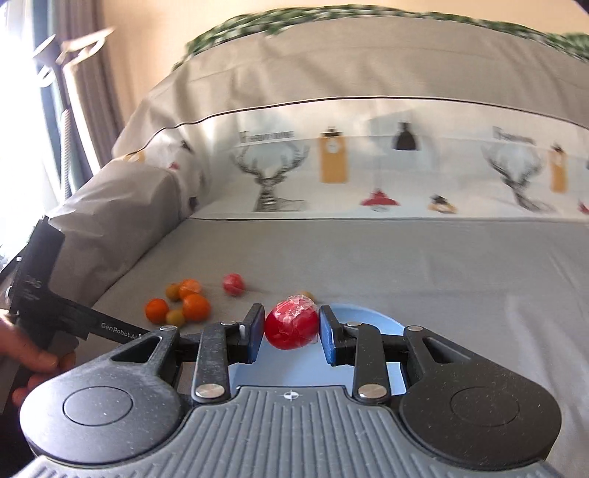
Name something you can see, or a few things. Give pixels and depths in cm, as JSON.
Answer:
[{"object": "blue plate", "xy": [372, 315], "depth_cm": 29.4}, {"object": "grey sofa seat", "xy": [423, 265], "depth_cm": 38.1}, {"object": "patterned back cushion", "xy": [368, 166], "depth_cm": 57.6}, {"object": "wrapped red fruit", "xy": [292, 328], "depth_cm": 12.7}]

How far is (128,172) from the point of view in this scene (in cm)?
48.7

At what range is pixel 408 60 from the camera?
1.539ft

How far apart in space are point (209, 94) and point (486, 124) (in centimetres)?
66.9

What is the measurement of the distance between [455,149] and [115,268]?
28.47 inches

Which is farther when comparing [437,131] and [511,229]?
[437,131]

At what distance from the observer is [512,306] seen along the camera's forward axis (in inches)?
10.94

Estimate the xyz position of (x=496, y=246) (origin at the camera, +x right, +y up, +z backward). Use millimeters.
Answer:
(354, 0, -381)

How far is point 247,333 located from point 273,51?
65.7 centimetres

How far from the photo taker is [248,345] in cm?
9.7

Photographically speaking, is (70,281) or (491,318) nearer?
(491,318)

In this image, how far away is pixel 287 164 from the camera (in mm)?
627

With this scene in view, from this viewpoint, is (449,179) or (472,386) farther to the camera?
(449,179)

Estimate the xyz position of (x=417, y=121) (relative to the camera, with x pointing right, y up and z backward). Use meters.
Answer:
(0.277, 0.274, -0.515)

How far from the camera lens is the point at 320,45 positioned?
507mm

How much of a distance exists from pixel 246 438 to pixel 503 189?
2.283 ft

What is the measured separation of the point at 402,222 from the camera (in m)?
0.48

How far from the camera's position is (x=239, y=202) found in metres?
0.64
